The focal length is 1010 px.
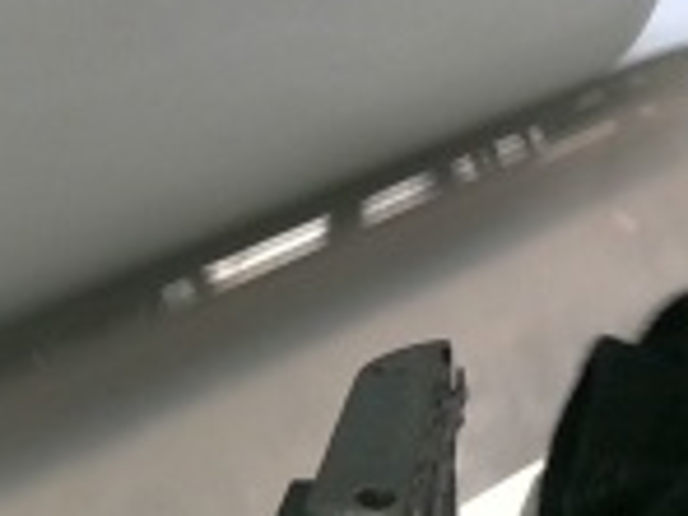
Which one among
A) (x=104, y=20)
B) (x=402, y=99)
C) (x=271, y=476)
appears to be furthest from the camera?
(x=402, y=99)

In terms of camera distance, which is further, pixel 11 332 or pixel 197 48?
pixel 11 332

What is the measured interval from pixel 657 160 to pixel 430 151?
4.5 cm

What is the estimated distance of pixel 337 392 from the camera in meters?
0.155

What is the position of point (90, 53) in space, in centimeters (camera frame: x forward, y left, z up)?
(12.6, 2.9, 2.3)

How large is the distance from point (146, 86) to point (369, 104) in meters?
0.040

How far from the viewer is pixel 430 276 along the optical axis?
0.170 m

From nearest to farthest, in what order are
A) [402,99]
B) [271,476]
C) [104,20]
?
[104,20]
[271,476]
[402,99]

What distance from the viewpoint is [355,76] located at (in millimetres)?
156

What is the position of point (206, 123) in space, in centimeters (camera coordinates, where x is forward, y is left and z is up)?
(14.6, 1.8, 1.8)

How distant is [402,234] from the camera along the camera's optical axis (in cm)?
17.5

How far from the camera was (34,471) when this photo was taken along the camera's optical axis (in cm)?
14.6

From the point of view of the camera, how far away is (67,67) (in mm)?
126

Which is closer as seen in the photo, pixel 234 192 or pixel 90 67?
pixel 90 67

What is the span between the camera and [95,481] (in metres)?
0.145

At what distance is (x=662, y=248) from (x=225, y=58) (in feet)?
0.275

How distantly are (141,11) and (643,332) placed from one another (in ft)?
0.301

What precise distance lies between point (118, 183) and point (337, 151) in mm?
37

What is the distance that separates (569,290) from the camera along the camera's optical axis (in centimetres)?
16.9

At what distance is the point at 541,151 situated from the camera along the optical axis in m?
0.188

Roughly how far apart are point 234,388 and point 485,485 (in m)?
0.041

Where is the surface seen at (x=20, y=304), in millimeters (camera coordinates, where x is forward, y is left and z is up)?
(153, 46, -7)
